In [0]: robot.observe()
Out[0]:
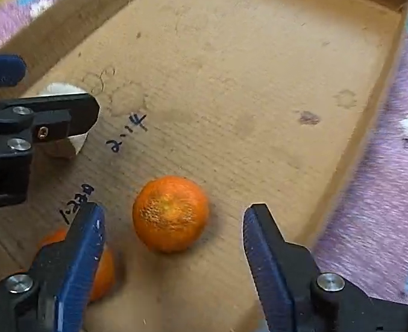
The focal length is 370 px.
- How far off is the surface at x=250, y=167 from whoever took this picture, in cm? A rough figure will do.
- 17 cm
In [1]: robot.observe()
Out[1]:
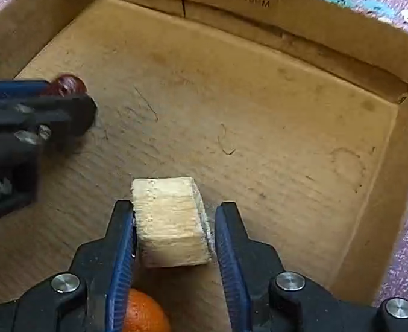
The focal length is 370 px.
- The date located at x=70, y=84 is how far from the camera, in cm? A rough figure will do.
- 15 cm
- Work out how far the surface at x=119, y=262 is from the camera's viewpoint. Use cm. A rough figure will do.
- 9 cm
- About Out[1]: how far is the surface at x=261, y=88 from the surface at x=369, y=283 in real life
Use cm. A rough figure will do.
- 10 cm
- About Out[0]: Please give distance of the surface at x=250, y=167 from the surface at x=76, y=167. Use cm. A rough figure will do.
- 9 cm
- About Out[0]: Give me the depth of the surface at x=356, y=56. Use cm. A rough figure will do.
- 21 cm
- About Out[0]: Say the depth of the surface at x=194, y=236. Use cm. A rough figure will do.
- 14 cm
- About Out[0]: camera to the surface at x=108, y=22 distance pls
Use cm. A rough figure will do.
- 24 cm
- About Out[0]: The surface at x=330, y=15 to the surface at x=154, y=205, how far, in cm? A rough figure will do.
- 18 cm
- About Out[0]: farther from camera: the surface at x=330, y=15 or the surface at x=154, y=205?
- the surface at x=330, y=15
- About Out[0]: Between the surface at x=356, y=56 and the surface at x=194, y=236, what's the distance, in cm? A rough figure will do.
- 15 cm
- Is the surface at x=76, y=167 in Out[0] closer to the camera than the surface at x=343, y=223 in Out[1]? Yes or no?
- no
